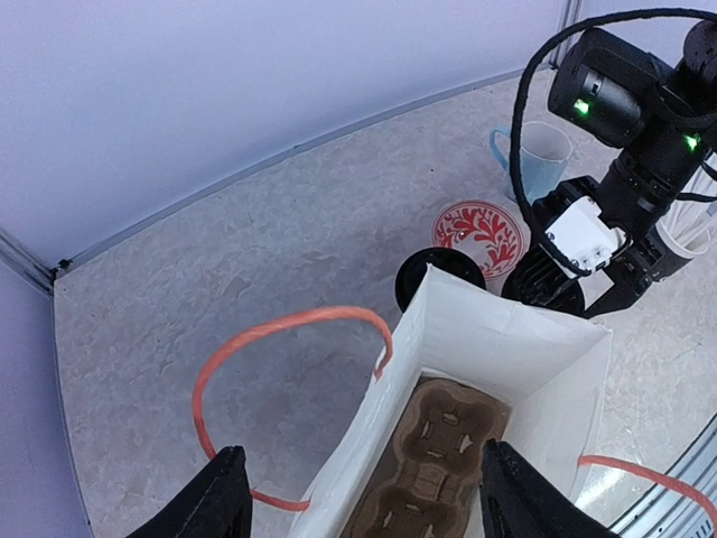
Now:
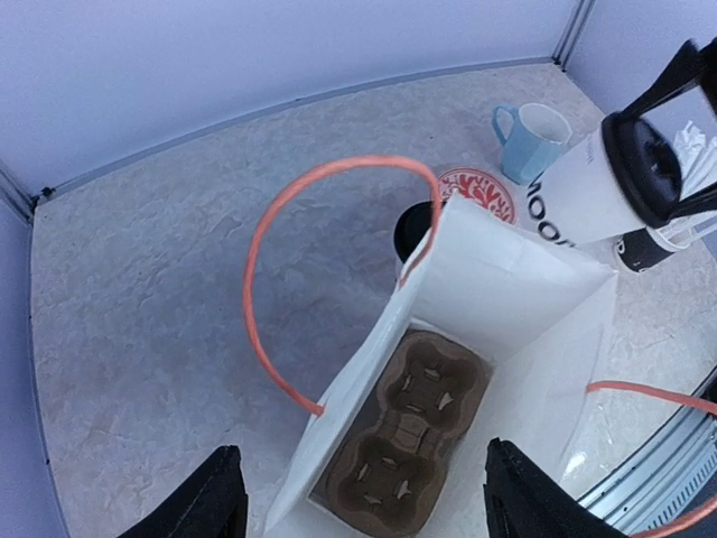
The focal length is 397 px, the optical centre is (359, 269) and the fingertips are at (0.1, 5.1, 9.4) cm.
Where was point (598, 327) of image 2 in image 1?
[593, 390]
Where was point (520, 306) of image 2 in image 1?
[520, 359]
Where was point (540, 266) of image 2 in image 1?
[533, 326]
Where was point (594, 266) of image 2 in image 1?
[587, 325]
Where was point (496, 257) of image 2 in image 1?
[487, 321]
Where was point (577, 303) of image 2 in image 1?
[577, 356]
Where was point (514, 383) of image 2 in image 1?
[527, 431]
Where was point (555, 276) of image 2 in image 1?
[549, 334]
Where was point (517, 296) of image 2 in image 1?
[514, 351]
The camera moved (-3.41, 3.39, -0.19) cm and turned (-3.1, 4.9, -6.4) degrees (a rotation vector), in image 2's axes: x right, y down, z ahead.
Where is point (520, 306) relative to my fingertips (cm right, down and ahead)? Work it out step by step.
Same point in image 1: (520, 359)
Lens distortion: large, but it mostly cancels out here
Corrected for the turn = (520, 359) rotated by (3.1, -4.9, 6.4) degrees = (471, 349)
Shift in x = 471 − 520 = -49 px
Pixels from centre = 471 − 359 = 112 px
Depth = (focal length × move right − pixels from centre × move ahead) / shift = (397 × (-3.41) − 112 × (-0.19)) / (-49) = (-1353.77 − (-21.28)) / (-49) = -1332.49 / (-49) = 27.2 cm
Right of the camera ≈ 11.7 cm
Down from the camera ≈ 2.7 cm
Offset = (right, down, depth) − fingertips = (11.7, 2.7, 27.2) − (0.1, 5.1, 9.4) = (11.6, -2.4, 17.8) cm
Would the fingertips close on that exact spot? no
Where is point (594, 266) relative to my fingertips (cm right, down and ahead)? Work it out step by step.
Same point in image 1: (587, 325)
Lens distortion: too large to triangulate
Depth ≈ 20.4 cm
Right of the camera ≈ 13.7 cm
Down from the camera ≈ -0.2 cm
Offset = (right, down, depth) − fingertips = (13.7, -0.2, 20.4) − (0.1, 5.1, 9.4) = (13.6, -5.3, 11.0) cm
Would the fingertips close on that exact spot? no
